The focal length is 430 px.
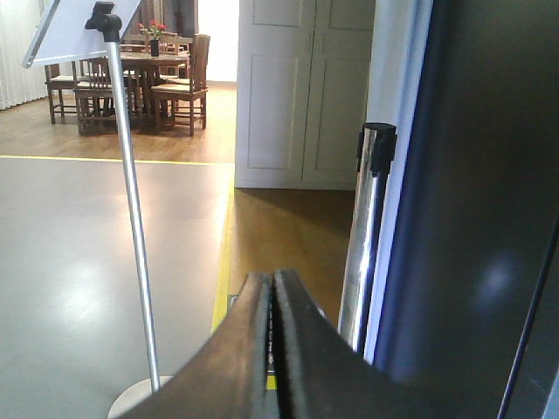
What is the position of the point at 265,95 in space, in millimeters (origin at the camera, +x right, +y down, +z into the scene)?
(-21, -606, 2796)

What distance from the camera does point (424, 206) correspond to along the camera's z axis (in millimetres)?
999

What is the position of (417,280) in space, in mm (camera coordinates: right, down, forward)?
(350, 216, 1020)

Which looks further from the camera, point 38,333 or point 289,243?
point 289,243

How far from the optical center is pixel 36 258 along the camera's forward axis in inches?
79.17

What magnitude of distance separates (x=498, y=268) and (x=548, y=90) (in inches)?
10.80

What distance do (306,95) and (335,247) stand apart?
1.108 metres

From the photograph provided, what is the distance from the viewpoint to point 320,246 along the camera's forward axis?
2.193 metres

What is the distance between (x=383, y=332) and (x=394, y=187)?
0.445 meters

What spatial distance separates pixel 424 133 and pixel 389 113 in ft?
0.315

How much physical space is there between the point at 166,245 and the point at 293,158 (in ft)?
3.835

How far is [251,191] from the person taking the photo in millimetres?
2909

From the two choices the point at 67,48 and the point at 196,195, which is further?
the point at 196,195

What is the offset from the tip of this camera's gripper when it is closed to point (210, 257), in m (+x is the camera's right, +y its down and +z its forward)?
(-0.277, 0.298, 1.928)

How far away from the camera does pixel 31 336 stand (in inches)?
59.15

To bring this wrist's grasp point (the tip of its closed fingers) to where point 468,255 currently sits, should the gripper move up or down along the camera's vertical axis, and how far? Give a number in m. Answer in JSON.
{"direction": "down", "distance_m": 0.086}

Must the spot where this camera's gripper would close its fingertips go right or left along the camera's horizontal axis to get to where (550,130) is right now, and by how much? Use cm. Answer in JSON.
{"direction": "right", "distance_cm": 41.1}

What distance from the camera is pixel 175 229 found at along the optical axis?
233.4cm

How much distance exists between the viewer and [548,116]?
2.096 feet

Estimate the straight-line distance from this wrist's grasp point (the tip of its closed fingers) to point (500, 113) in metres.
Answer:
0.689

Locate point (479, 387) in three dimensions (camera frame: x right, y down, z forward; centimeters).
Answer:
(34.2, 32.4, 70.9)

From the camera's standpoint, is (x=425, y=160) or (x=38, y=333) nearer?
(x=425, y=160)

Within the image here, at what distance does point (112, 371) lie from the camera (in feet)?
4.457

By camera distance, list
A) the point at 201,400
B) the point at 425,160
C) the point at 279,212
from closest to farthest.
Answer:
1. the point at 201,400
2. the point at 425,160
3. the point at 279,212

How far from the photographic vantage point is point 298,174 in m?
3.006

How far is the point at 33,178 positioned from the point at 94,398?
2.221 meters

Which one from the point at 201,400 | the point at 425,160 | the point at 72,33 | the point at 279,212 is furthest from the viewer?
the point at 279,212
